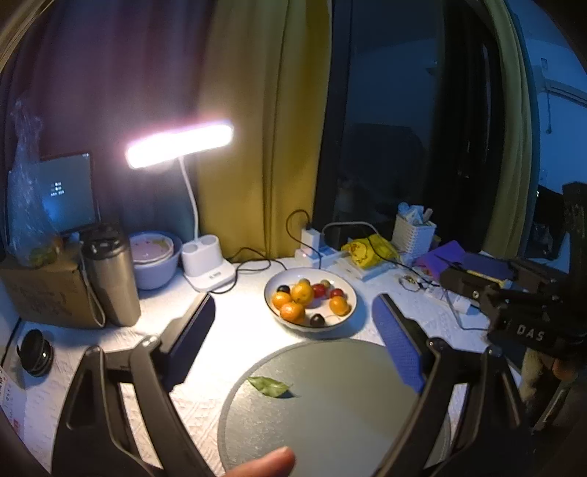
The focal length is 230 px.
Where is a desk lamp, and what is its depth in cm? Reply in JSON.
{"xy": [206, 270], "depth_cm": 46.4}
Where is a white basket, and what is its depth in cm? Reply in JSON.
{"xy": [410, 239], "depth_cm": 56.1}
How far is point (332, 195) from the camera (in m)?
0.617
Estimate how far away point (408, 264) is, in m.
0.553
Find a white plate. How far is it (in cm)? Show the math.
Location: (290, 277)
Endpoints: (265, 300), (357, 300)
Apparent size = 357 − 265 = 92 px
Physical size ≈ 17.4 cm
Distance from the camera = focal length × physical size ÷ apparent size = 230 × 17.4 ÷ 92 = 43.5 cm
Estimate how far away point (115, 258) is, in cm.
24.9
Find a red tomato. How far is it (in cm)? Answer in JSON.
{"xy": [318, 288], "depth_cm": 43.2}
